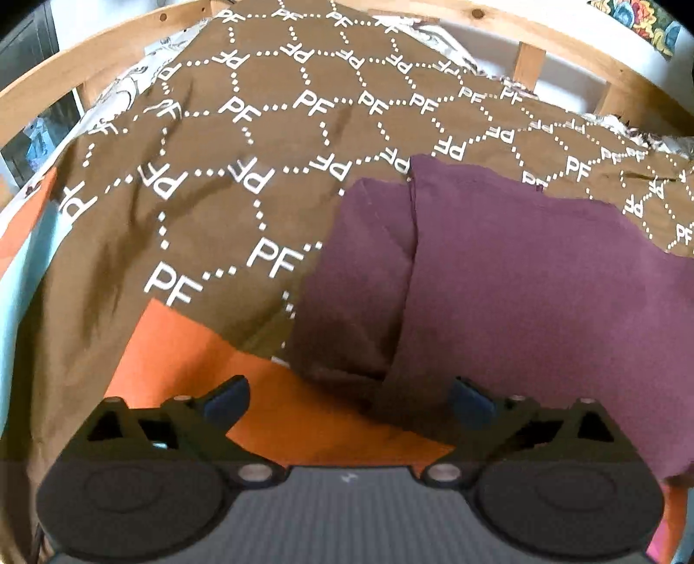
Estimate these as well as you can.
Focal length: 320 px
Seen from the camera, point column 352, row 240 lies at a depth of 21.3 centimeters.
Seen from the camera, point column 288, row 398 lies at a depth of 17.7 centimeters.
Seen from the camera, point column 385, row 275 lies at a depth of 20.0 centimeters.
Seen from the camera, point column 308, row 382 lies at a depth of 17.3 centimeters.
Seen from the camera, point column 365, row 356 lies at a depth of 17.3 centimeters.
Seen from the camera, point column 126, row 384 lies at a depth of 13.4 centimeters.
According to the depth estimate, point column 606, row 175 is 27.6 centimeters from the camera.
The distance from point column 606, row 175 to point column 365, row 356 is 36.7 centimeters.
